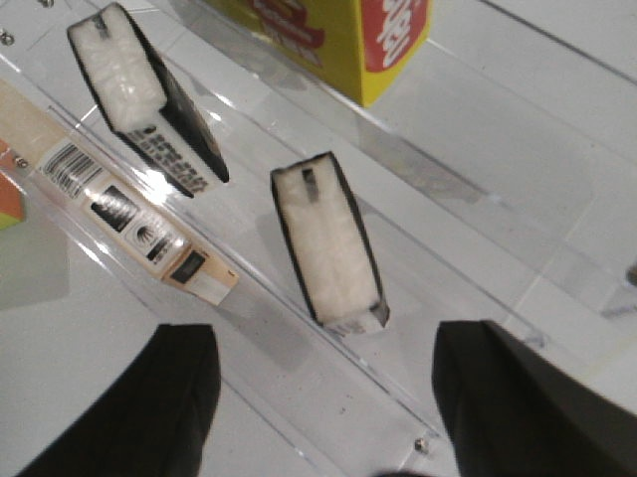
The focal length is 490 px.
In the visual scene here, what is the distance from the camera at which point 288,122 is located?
0.341m

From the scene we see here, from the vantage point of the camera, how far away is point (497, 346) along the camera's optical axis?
99mm

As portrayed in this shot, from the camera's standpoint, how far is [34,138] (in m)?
0.250

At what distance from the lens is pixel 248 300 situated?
12.06 inches

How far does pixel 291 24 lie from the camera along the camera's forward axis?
0.495ft

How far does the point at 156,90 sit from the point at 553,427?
16.2 cm

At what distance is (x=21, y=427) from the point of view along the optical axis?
0.977 feet

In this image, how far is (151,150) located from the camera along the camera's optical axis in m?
0.194

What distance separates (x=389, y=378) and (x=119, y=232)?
0.168m

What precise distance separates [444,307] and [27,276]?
270 mm

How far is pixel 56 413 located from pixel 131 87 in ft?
0.723

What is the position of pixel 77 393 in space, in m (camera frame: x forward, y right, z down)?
(0.301, -0.145, 0.101)

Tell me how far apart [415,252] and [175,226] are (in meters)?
0.150

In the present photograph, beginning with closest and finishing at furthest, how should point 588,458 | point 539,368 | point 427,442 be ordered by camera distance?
point 588,458 → point 539,368 → point 427,442

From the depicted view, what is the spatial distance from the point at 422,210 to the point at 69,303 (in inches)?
9.25

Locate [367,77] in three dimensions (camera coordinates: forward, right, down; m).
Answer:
(0.154, 0.016, -0.047)

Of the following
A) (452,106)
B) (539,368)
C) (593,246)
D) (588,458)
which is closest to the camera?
(588,458)

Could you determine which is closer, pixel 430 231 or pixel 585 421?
pixel 585 421

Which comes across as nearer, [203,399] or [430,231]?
[203,399]

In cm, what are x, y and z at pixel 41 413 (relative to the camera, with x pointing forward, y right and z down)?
(29.9, -16.6, 11.3)

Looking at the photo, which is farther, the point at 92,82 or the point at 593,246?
the point at 593,246

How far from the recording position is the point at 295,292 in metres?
0.305

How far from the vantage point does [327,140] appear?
334mm
